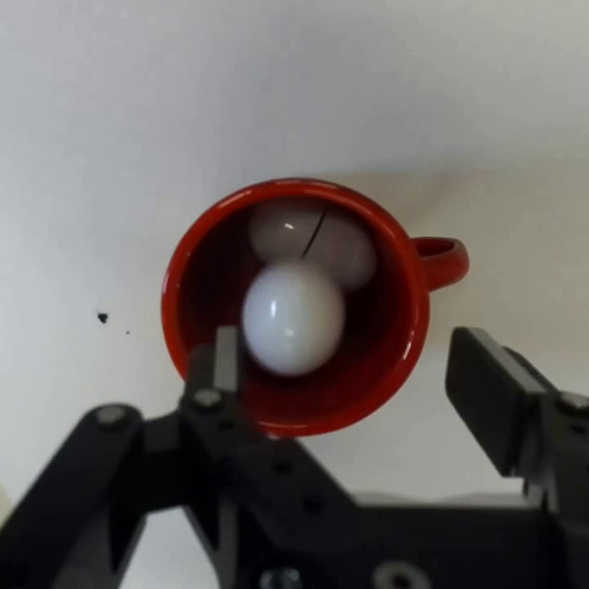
Q: Check whether the width of the white egg at pixel (294, 299) is under 6 cm. Write 1 for yes and 0 for no.
A: 1
Q: Find the distance between the white egg at pixel (294, 299) and the mug at pixel (312, 403). Give it in centimetres. Leave out the unit.
A: 3.9
Q: What's the distance from my viewpoint to the white egg at pixel (294, 299), in centimetres? Leave out the unit.
A: 22.3
Q: What's the depth of the mug in this frame, in centimetres? Leave out the unit.
A: 22.4
